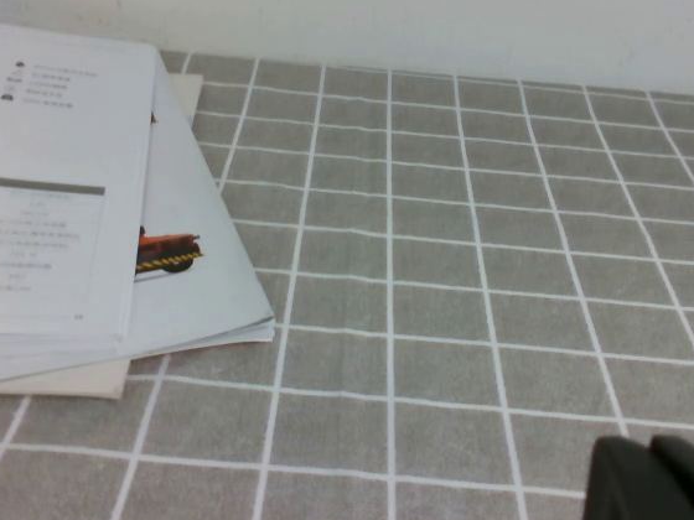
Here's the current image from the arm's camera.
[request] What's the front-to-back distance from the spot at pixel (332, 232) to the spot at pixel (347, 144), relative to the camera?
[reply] ~79 millimeters
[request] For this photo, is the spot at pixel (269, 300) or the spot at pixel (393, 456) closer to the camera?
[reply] the spot at pixel (393, 456)
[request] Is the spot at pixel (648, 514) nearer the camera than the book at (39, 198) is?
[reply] yes
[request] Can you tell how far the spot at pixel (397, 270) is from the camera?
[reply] ~392 millimeters
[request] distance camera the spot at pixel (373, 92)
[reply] ~555 millimeters
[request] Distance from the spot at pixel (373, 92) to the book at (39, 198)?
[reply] ~261 millimeters
